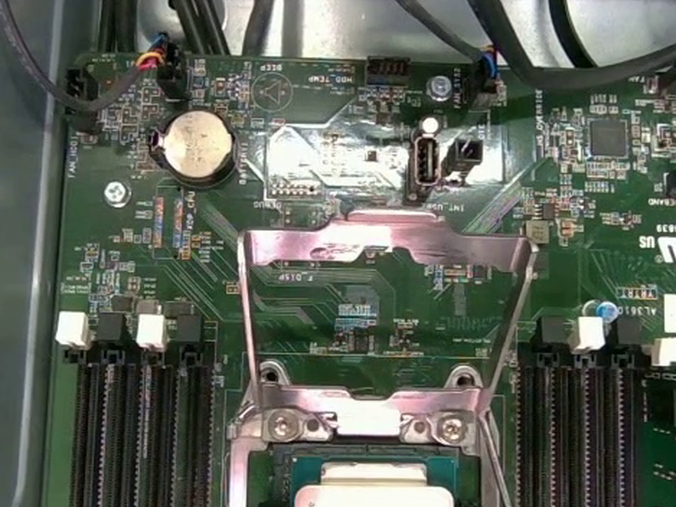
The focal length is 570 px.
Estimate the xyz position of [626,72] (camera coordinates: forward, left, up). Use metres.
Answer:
(0.170, -0.085, 0.053)

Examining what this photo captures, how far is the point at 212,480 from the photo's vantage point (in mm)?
155

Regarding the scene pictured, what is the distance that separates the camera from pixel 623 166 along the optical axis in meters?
0.174

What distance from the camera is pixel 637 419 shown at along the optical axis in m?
0.155

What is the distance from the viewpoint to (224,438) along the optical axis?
0.515 ft

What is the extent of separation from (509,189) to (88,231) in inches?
4.90

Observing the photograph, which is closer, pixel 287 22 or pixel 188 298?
pixel 188 298

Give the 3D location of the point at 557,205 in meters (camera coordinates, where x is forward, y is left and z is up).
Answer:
(0.171, -0.065, 0.014)

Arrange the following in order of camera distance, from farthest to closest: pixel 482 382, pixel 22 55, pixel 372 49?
1. pixel 372 49
2. pixel 482 382
3. pixel 22 55

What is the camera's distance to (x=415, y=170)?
16.0cm

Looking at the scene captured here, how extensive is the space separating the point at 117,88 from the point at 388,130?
77mm

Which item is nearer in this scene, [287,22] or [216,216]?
[216,216]

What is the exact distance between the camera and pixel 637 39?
0.194 meters

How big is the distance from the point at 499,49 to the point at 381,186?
48 millimetres

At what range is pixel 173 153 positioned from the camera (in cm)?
16.5

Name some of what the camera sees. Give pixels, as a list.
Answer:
- cpu cover [385,244]

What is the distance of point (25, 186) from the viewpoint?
154 mm

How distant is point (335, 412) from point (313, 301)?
32mm
